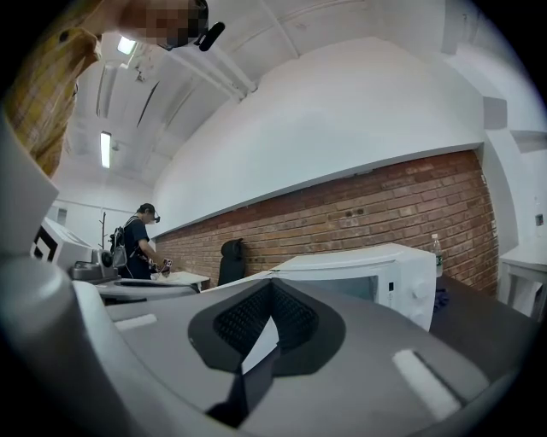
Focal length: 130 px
Estimate the distance between the camera and the spot at <177, 196>. Report lengths in centimetres. Use a full sentence.
The camera is separated from the spot at <177, 196> by 175.9 centimeters.
Estimate the distance between the camera and the spot at <208, 282>. Report lengths in centimetres. Use a full sentence.
The camera is separated from the spot at <208, 282> by 133.0 centimeters.
Estimate the distance between the camera and the spot at <250, 136>. Report lengths in centimetres. Use a full sentence.
The camera is separated from the spot at <250, 136> by 104.2 centimeters.
Estimate the distance between the camera and the spot at <258, 137>. Report lengths in centimetres. Use a full sentence.
The camera is separated from the spot at <258, 137> by 99.1 centimeters.
Estimate the distance between the camera and the spot at <226, 273>. Report lengths in centimetres. Use a full sentence.
The camera is separated from the spot at <226, 273> by 101.7 centimeters.
Estimate the distance between the camera and the spot at <222, 307>. Report lengths in centimetres. Use a full sentence.
The camera is separated from the spot at <222, 307> by 6.2 centimeters.
Quick one: depth of the spot at <332, 154> in centimetres? Use a full sentence.
Along the camera's viewing axis, the spot at <332, 154> is 67.5 centimeters out.
